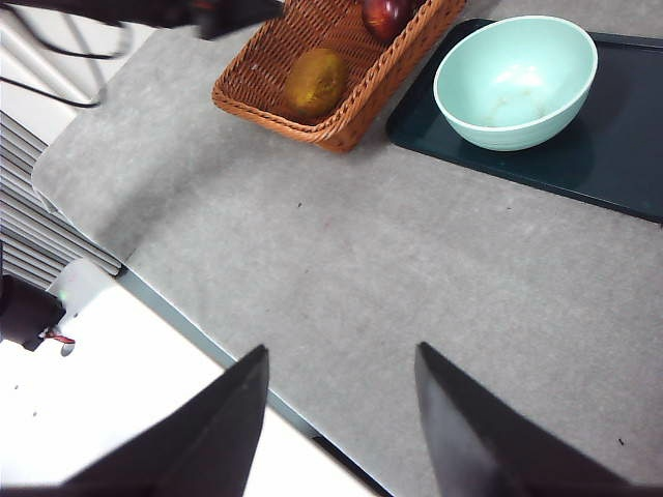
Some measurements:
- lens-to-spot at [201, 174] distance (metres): 0.546
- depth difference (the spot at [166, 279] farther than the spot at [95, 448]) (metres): 0.069
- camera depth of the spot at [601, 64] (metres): 0.403
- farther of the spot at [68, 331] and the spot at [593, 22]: spot at [68, 331]
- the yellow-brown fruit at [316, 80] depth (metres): 0.461
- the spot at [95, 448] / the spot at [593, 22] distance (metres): 0.594
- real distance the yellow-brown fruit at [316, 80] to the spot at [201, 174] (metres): 0.181
